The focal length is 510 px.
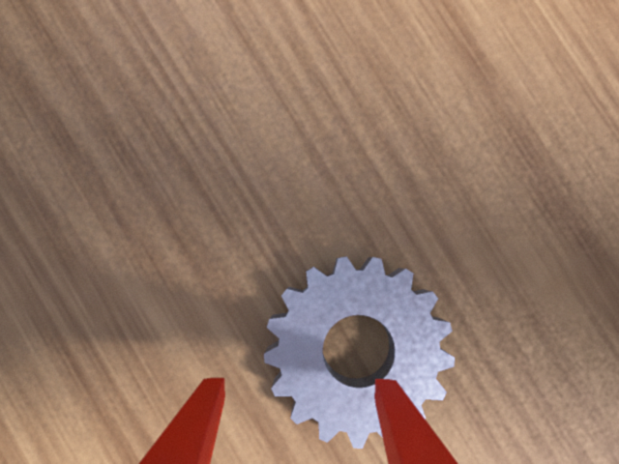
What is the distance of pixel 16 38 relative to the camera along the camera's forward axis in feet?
0.444

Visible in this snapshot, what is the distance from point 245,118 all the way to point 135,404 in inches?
3.13

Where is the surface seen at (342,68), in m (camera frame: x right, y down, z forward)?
(0.009, -0.043, 0.134)

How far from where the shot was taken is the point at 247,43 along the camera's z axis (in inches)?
5.31

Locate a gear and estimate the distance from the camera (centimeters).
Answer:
(338, 391), 12.0 centimeters

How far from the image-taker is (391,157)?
0.133m

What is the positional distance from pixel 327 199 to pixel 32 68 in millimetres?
86

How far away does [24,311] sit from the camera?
0.132 meters

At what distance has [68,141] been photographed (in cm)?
13.4

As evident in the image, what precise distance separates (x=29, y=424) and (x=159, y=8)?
11.4 centimetres

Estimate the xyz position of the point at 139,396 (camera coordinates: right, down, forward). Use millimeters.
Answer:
(-44, 42, 130)

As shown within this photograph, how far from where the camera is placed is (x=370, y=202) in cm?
13.3

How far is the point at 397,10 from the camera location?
0.135 m

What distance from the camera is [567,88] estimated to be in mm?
134

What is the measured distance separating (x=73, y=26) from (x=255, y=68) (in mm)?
51
